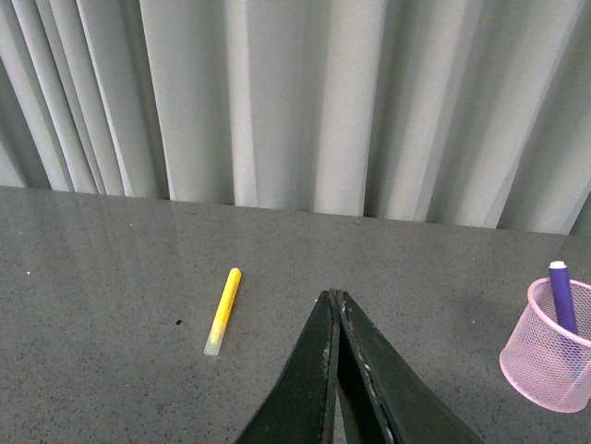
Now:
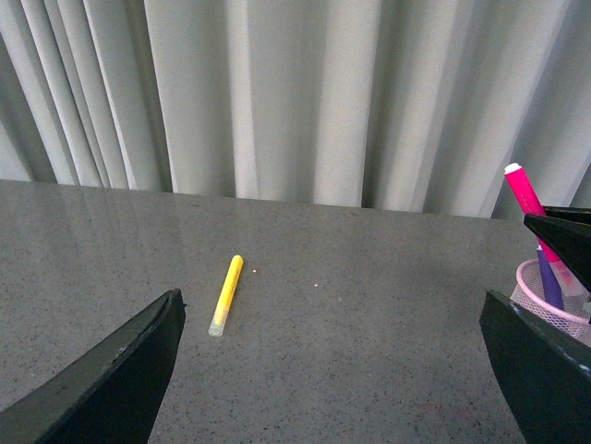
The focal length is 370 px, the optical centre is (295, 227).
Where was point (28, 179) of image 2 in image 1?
[21, 185]
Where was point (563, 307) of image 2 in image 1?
[577, 331]
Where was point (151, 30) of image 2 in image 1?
[148, 33]
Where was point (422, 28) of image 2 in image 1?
[428, 33]
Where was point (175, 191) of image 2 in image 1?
[173, 198]
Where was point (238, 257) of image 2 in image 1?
[236, 270]
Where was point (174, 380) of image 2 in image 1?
[167, 405]
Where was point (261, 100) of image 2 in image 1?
[261, 106]
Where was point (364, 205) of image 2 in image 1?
[366, 214]
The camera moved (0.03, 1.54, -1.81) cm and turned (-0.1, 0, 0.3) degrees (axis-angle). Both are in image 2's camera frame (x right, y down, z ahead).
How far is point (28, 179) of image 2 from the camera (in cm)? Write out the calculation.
In image 1: (21, 185)
Lens distortion: small
Without the rotation = (21, 185) rotated by (0.1, 0, -0.3) degrees = (21, 186)
Parallax in x = 21 − 28 = -7 px, too small to triangulate
Estimated depth ≈ 71.9 cm
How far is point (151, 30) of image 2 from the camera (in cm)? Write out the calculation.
In image 1: (148, 33)
Lens distortion: small
Without the rotation = (148, 33) rotated by (0.1, 0, -0.3) degrees = (147, 33)
Parallax in x = 147 − 151 = -4 px, too small to triangulate
Estimated depth ≈ 51.9 cm
